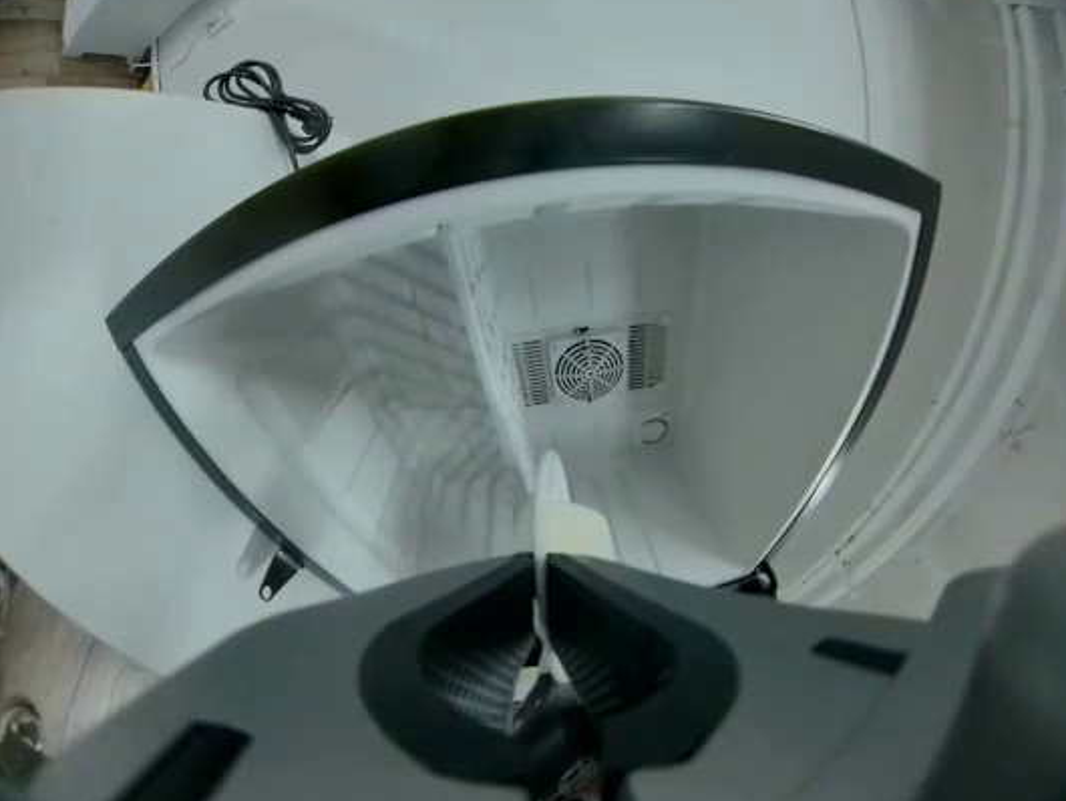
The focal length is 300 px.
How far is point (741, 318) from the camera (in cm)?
24.8
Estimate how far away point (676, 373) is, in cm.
36.6
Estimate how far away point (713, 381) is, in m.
0.317
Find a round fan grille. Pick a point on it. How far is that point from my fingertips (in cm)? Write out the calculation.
Where the fingertips would meet: at (563, 543), depth ≈ 11.0 cm
Round fan grille: at (588, 373), depth ≈ 34.6 cm
Forward = object depth - fingertip depth = 34.6 - 11.0 = 23.6 cm
Right of the fingertips ≈ 4.4 cm
Down from the fingertips ≈ -8.9 cm
Distance = √(forward² + right² + down²) = √(23.6² + 4.4² + (-8.9)²) = 25.6 cm
